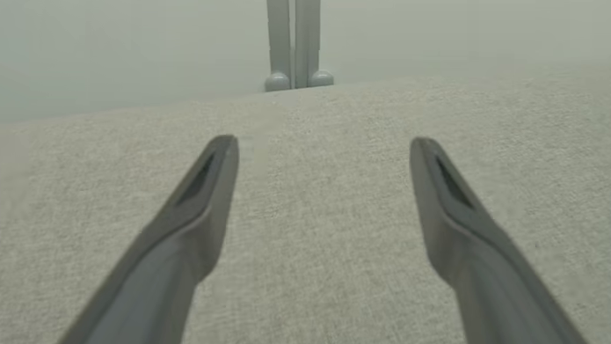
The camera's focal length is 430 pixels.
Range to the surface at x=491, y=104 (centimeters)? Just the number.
33.4
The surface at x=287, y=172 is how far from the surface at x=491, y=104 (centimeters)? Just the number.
18.2
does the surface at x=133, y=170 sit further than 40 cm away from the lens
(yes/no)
No.
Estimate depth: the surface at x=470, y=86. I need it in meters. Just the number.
0.366
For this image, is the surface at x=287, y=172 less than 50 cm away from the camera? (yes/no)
Yes.
